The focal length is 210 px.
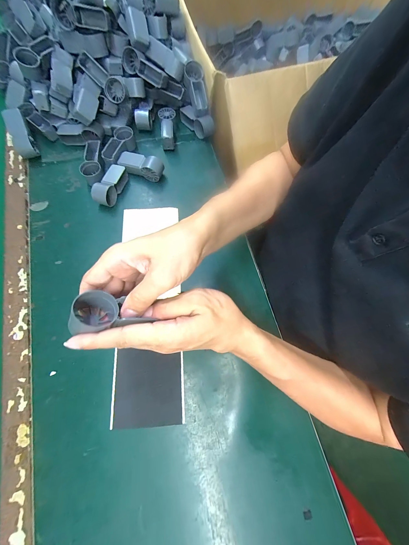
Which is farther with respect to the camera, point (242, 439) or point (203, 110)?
point (203, 110)

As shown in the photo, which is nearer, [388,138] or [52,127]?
[388,138]

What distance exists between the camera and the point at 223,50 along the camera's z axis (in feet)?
2.320

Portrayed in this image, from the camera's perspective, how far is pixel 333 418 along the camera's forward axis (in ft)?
0.885

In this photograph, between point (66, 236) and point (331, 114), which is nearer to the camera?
point (331, 114)

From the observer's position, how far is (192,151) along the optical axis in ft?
1.619

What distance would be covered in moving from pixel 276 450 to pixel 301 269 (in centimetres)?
27.2

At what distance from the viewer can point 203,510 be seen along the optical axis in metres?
0.288

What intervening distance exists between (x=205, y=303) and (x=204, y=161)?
393mm

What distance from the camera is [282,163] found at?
1.082 feet

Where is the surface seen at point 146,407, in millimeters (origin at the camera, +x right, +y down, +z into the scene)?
(-86, 200, 314)

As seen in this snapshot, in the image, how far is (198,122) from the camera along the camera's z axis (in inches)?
18.79

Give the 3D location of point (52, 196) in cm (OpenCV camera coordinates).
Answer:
(-30.9, -15.5, 43.3)

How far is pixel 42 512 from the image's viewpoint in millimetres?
280

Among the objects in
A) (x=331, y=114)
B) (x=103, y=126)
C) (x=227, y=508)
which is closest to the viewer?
(x=331, y=114)

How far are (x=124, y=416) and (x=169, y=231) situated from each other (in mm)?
278

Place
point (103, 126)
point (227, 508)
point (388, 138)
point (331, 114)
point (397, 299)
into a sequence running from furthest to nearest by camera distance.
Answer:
1. point (103, 126)
2. point (227, 508)
3. point (331, 114)
4. point (397, 299)
5. point (388, 138)

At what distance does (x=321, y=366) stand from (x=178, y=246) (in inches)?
9.42

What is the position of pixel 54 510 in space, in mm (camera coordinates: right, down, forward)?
(-199, 317, 283)

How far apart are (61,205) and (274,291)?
0.447 m

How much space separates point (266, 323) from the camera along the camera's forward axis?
366 millimetres

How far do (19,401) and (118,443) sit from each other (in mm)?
160

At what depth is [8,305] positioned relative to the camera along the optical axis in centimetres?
35.9
